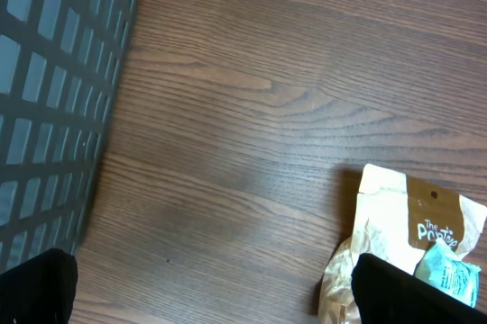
Operator: To retreat from the green packet at (451,274), should a gripper at the image's centre head right or left in the picture?
A: left
B: right
Robot: A: left
Operator: Is the cream packet at (411,211) more or less of a hazard to an arm working on the right side of the view than to one on the left?
A: more
B: less
Robot: A: more
